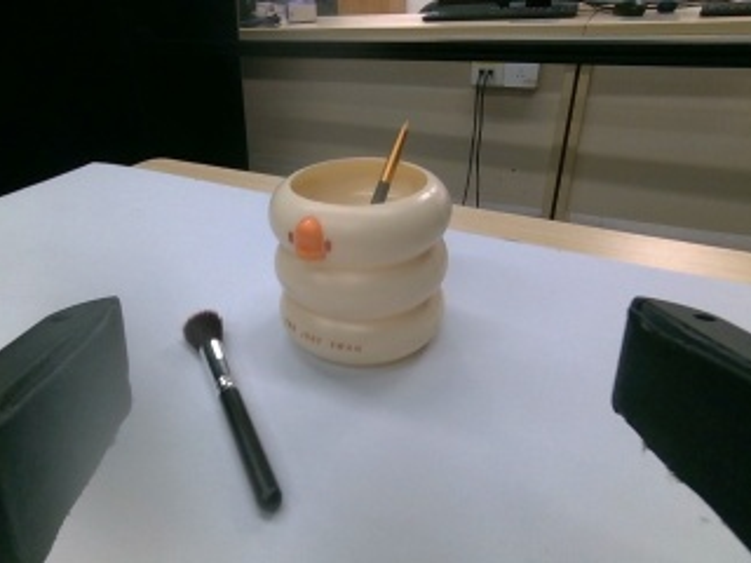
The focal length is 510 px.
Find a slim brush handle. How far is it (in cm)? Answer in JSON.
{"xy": [247, 442], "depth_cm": 24.2}
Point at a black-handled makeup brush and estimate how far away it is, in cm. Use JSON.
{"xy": [203, 327], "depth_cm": 31.7}
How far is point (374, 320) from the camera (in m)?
0.280
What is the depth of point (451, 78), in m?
1.448
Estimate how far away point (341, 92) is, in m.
1.633
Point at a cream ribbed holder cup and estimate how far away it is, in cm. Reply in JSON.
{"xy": [362, 252], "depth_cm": 25.3}
